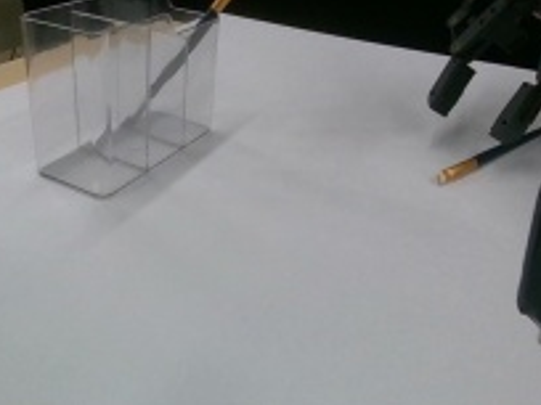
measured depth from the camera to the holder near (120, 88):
30.9 centimetres
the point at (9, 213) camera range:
30.9 centimetres
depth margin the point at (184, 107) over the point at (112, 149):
5.4 centimetres
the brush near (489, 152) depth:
42.6 centimetres
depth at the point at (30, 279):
26.6 centimetres
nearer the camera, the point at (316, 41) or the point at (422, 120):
the point at (422, 120)
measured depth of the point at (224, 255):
30.1 centimetres
